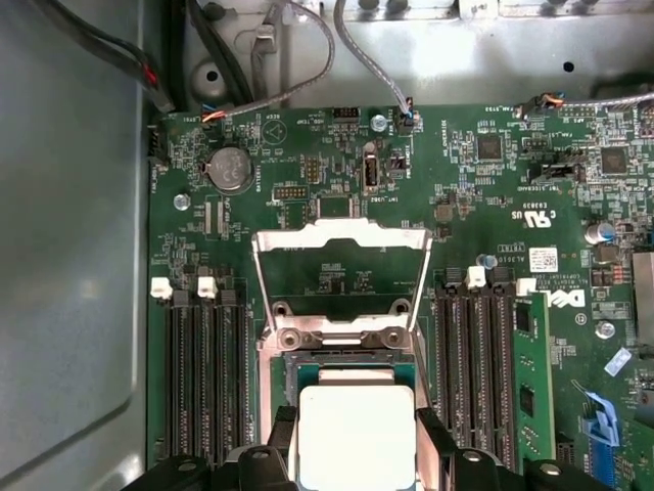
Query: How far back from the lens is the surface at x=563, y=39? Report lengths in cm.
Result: 20.8 centimeters
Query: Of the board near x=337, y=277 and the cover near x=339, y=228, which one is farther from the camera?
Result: the board
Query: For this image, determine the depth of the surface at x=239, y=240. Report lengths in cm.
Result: 19.1 centimeters
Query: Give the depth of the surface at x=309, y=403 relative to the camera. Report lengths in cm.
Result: 14.8 centimeters
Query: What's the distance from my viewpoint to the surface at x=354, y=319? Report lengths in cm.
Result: 17.7 centimeters
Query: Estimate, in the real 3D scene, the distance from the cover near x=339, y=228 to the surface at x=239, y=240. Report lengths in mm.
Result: 73 millimeters
